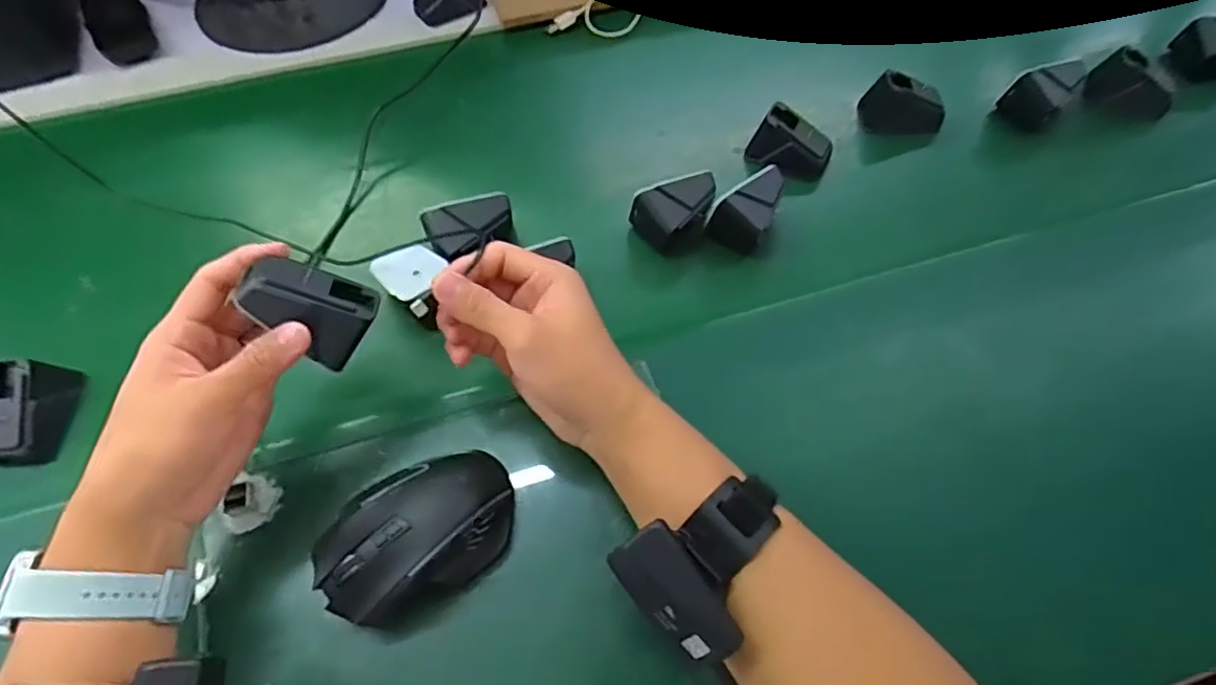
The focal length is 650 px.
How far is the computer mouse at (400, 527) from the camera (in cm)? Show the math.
Endpoints: (314, 587), (514, 491)
Actual size ≈ 12.9 cm
Apparent size = √((514 − 314)² + (587 − 491)²) = 222 px
Depth = focal length × actual size ÷ apparent size = 650 × 12.9 ÷ 222 = 37.8 cm
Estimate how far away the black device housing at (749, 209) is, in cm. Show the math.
Endpoints: (774, 164), (729, 249)
Actual size ≈ 7.7 cm
Apparent size = √((774 − 729)² + (249 − 164)²) = 96 px
Depth = focal length × actual size ÷ apparent size = 650 × 7.7 ÷ 96 = 52.1 cm
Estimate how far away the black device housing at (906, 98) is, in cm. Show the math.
Endpoints: (856, 108), (944, 108)
Actual size ≈ 8.0 cm
Apparent size = 944 − 856 = 88 px
Depth = focal length × actual size ÷ apparent size = 650 × 8.0 ÷ 88 = 59.1 cm
